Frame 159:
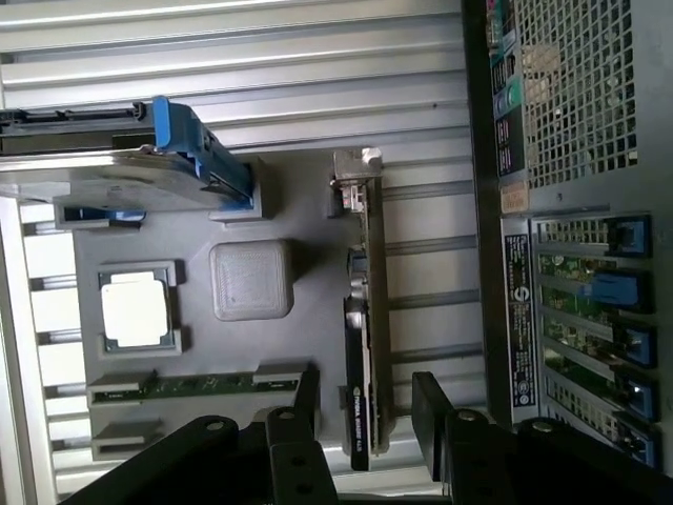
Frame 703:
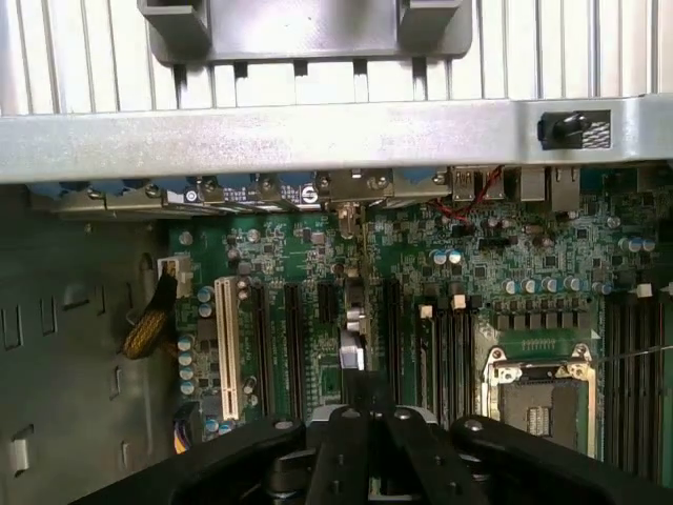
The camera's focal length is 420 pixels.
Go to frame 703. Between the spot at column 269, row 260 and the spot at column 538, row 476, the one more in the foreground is the spot at column 538, row 476.
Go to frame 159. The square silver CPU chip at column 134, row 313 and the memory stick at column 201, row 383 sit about 6.6 cm from each other.
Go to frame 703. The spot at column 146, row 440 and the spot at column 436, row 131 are 22.6 cm apart.
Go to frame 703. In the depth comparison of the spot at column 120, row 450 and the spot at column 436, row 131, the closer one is the spot at column 436, row 131.
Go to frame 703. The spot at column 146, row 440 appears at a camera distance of 23.0 cm.
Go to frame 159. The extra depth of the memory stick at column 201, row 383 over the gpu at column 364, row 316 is 6.3 cm.
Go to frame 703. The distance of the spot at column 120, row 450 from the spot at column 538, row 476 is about 19.4 cm.
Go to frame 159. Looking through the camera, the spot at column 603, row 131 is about 16.8 cm away.
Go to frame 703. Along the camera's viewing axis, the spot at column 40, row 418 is 14.8 cm out.
